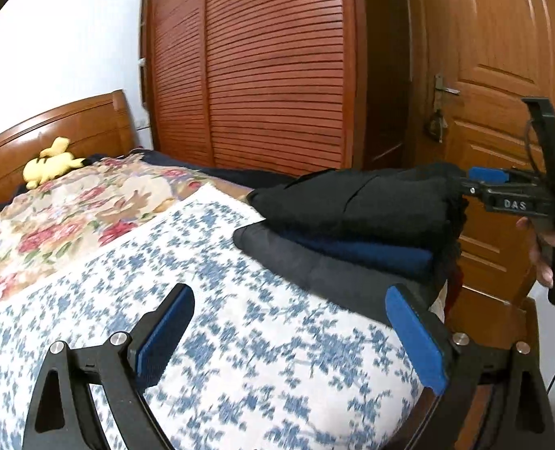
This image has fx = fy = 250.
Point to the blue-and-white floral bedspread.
column 222, row 312
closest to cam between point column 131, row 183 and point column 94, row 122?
Point column 131, row 183.
